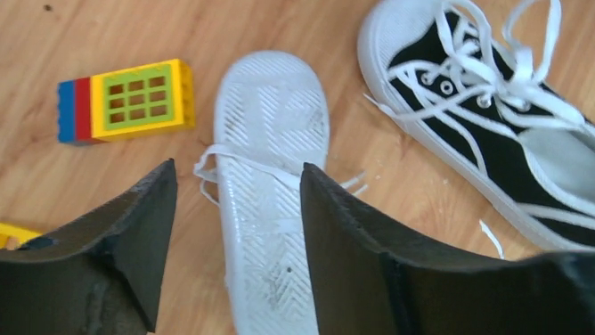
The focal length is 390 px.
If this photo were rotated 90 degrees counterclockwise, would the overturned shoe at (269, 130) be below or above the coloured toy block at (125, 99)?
above

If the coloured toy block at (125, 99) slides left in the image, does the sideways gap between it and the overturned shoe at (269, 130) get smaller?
no

